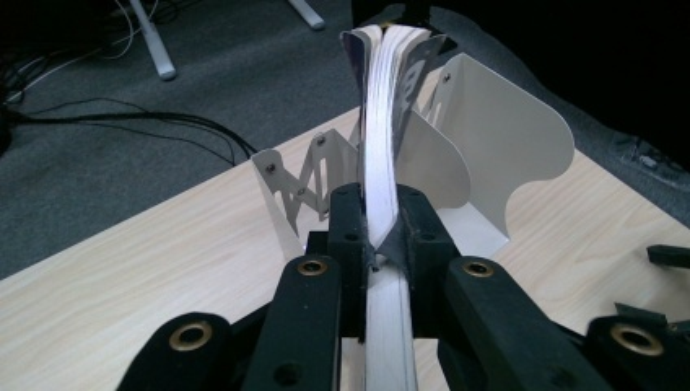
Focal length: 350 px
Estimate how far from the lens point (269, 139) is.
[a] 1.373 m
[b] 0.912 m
a

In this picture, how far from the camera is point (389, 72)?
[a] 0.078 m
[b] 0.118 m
b

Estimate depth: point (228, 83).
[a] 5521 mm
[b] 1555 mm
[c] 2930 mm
b

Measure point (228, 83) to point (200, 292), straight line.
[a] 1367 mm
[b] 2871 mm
a

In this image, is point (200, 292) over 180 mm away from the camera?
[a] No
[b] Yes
b

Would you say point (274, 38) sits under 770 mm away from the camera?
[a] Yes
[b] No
b

